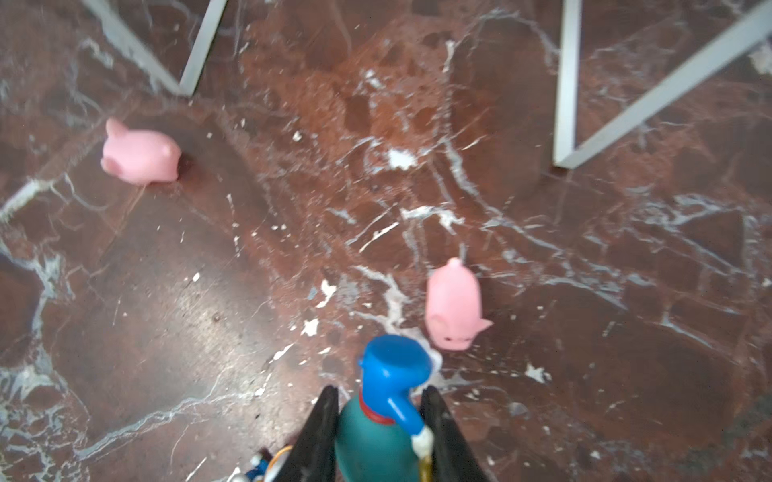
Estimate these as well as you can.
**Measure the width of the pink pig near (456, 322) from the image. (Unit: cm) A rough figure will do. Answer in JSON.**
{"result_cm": 3}

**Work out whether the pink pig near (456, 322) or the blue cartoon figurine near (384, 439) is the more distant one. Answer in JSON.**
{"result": "pink pig"}

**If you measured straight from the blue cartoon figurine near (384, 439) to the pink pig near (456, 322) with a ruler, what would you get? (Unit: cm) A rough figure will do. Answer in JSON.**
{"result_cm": 9}

